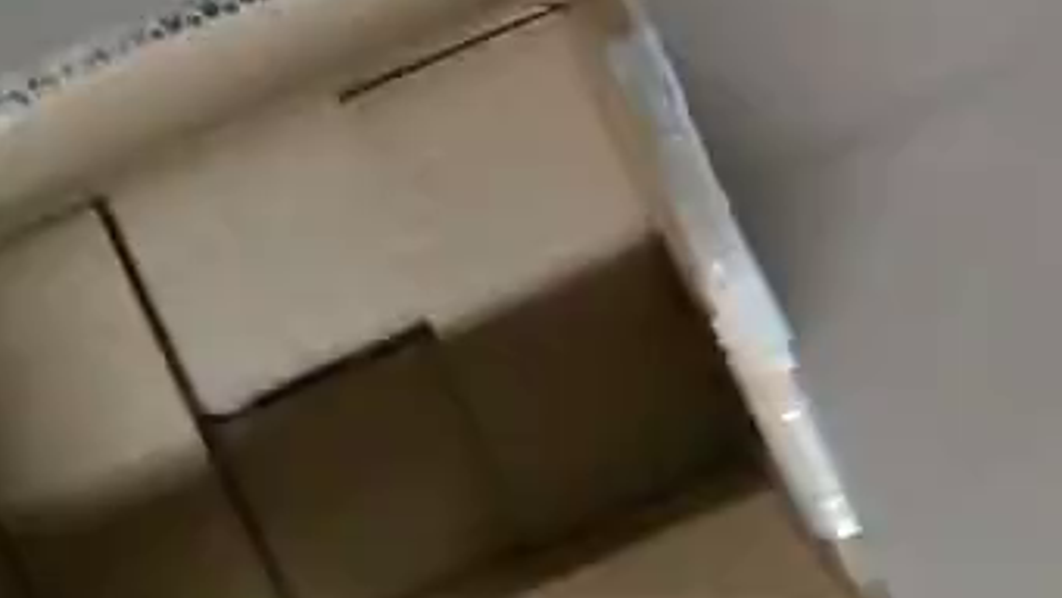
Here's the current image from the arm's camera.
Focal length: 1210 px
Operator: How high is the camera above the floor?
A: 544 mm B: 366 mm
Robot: A
